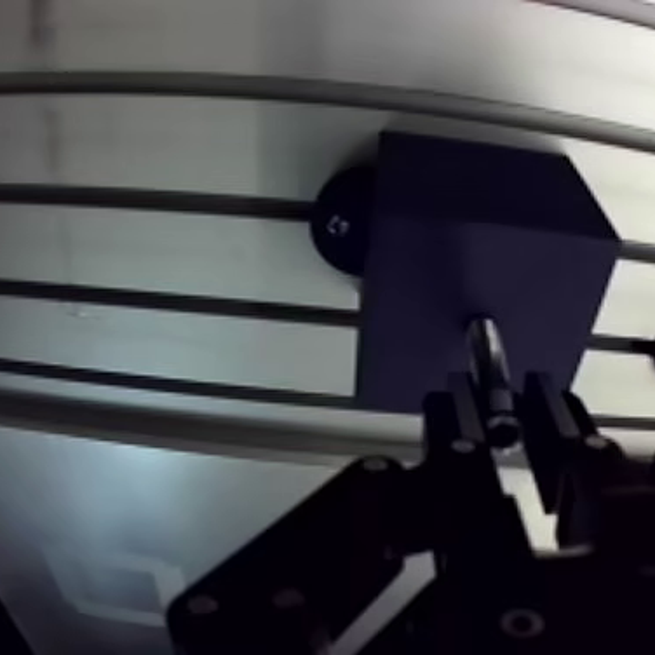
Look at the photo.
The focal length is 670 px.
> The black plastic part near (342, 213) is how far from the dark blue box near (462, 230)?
Best guess: 72 millimeters.
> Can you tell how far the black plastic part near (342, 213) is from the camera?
I'd estimate 249 millimeters.
